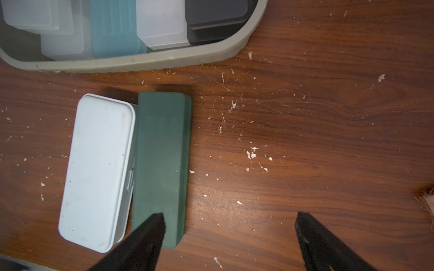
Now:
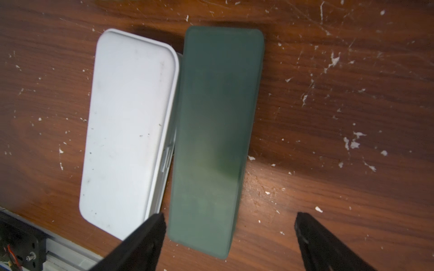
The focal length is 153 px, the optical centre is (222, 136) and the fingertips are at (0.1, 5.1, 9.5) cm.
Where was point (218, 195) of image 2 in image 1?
[167, 200]
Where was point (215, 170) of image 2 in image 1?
[164, 183]
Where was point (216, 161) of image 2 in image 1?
[164, 176]
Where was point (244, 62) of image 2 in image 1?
[175, 111]
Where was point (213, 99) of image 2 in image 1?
[158, 135]
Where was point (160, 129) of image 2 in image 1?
[124, 158]
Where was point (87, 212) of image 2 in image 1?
[65, 230]
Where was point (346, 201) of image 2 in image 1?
[255, 194]
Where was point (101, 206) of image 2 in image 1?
[77, 223]
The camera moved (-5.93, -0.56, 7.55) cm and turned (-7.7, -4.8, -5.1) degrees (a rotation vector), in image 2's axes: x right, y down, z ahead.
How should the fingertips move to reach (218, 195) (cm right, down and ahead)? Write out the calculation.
In image 1: (167, 200)
Lens distortion: small
Without the rotation = (167, 200) rotated by (7.7, 4.8, 5.1) degrees = (179, 172)
Shift in x = 179 - 218 = -39 px
Pixels from centre = 179 - 222 = -43 px
Depth = (focal length × move right - pixels from centre × move ahead) / shift = (153 × (-5.93) - (-43) × 7.55) / (-39) = (-907.29 - (-324.65)) / (-39) = -582.64 / (-39) = 14.9 cm
Right of the camera ≈ -0.4 cm
Down from the camera ≈ 5.4 cm
From the fingertips = (right, down, depth) - fingertips = (-0.4, 5.4, 14.9) - (0.1, 5.1, 9.5) = (-0.5, 0.3, 5.4) cm
Is that point where the fingertips would close? no
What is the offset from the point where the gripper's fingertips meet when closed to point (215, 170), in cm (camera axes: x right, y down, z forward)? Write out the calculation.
In image 1: (164, 183)
Lens distortion: small
Without the rotation = (164, 183) rotated by (7.7, 4.8, 5.1) degrees = (177, 156)
Shift in x = 177 - 215 = -38 px
Pixels from centre = 177 - 222 = -45 px
Depth = (focal length × move right - pixels from centre × move ahead) / shift = (153 × (-5.93) - (-45) × 7.55) / (-38) = (-907.29 - (-339.75)) / (-38) = -567.54 / (-38) = 14.9 cm
Right of the camera = (x - centre x) × depth / focal length = (215 - 222) × 14.9 / 153 = -0.7 cm
Down from the camera = (y - centre y) × depth / focal length = (170 - 136) × 14.9 / 153 = 3.3 cm
From the fingertips = (right, down, depth) - fingertips = (-0.7, 3.3, 14.9) - (0.1, 5.1, 9.5) = (-0.8, -1.8, 5.4) cm
Is that point where the fingertips would close? no
